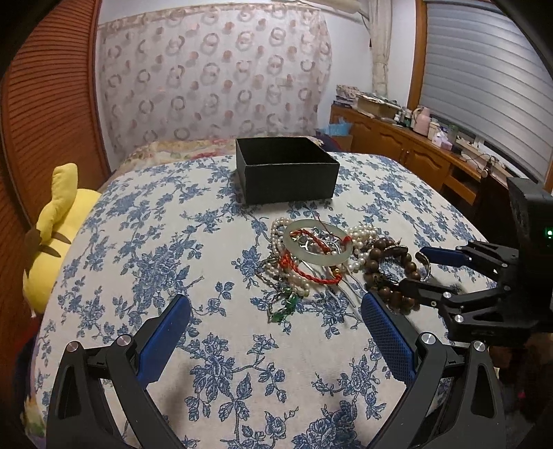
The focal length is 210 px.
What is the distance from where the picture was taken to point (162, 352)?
0.072 m

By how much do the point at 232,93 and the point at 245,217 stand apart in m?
1.993

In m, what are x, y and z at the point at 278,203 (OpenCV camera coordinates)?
(0.002, -0.043, 0.287)

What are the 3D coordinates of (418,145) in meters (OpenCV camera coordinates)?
(1.005, -0.634, 1.156)

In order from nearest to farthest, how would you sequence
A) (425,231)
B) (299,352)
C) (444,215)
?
1. (299,352)
2. (425,231)
3. (444,215)

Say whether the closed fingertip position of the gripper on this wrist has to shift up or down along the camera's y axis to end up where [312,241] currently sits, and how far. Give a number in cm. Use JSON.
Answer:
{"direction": "up", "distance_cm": 2.8}

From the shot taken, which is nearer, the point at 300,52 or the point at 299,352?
the point at 299,352

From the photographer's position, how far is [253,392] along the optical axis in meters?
0.116

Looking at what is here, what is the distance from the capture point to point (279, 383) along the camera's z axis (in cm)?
12.2

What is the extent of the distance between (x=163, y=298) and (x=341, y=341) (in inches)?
6.14

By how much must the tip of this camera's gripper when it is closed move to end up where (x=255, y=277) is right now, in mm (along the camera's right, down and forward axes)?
(-19, 4, 63)

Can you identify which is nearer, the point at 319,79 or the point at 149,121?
the point at 149,121

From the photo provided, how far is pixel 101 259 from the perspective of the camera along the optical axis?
188 millimetres

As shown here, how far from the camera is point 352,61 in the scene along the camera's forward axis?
1.674 metres

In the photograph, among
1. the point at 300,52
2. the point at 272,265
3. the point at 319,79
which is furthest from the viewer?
the point at 319,79

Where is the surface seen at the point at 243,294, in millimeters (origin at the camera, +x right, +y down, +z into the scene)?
(-28, 51, 179)

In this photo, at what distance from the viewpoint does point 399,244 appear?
0.239 metres

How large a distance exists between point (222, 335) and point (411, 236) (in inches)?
10.37

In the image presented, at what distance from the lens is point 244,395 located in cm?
11.3

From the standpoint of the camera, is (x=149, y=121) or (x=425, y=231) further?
(x=149, y=121)

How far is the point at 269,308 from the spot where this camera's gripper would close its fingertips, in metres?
0.047

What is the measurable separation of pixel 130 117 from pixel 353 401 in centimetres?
236.9

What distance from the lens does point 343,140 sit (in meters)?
1.795

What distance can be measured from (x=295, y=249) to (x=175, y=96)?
2.102 meters

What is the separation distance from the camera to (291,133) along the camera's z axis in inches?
83.04

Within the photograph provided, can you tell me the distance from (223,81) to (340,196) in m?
1.969

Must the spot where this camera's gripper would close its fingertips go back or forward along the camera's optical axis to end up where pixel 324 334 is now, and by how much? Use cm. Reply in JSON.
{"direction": "forward", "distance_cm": 2.3}
